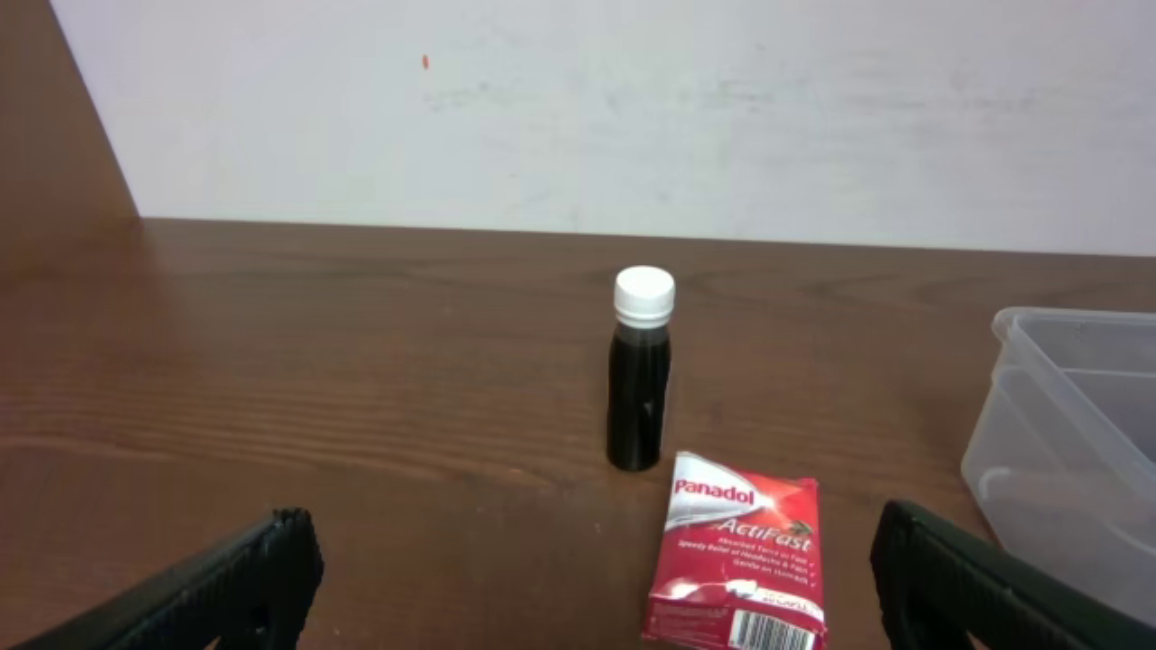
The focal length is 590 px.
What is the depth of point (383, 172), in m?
0.602
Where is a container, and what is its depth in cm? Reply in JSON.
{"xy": [1061, 450], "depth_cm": 25.0}
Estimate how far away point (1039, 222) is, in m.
0.566
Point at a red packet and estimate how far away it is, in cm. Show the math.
Position in the image: (736, 593)
Opposite edges: (661, 544), (821, 575)
Apparent size = √((821 - 661)² + (575 - 544)²) = 163 px
Real size ≈ 6.6 cm
Depth = focal length · real size / apparent size = 590 · 6.6 / 163 = 23.9 cm
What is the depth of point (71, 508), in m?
0.310
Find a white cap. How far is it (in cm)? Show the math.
Position in the image: (643, 286)
Opposite edges: (644, 266), (644, 327)
Apparent size = 327 - 266 = 61 px
Real size ≈ 3.2 cm
Depth = focal length · real size / apparent size = 590 · 3.2 / 61 = 31.0 cm
